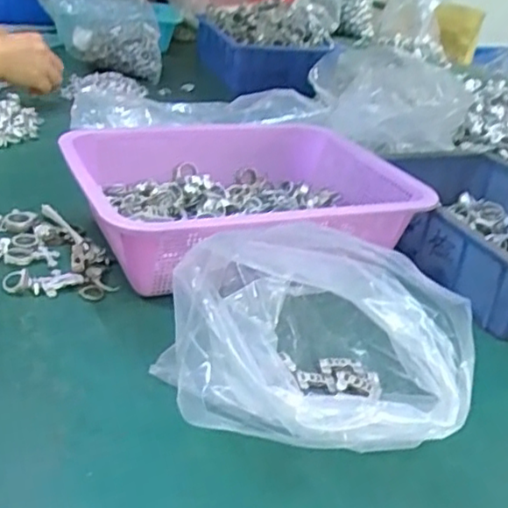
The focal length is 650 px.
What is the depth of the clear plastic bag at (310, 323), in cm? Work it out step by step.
Edges: (148, 369), (474, 369)
Actual size ≈ 20.2 cm
Size in the image = 474 - 148 = 326 px
Depth = focal length * actual size / size in the image = 650 * 20.2 / 326 = 40.3 cm
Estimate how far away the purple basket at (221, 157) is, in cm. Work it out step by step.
Edges: (90, 211), (438, 199)
Actual size ≈ 33.3 cm
Size in the image = sqrt((438 - 90)^2 + (211 - 199)^2) = 348 px
Depth = focal length * actual size / size in the image = 650 * 33.3 / 348 = 62.2 cm
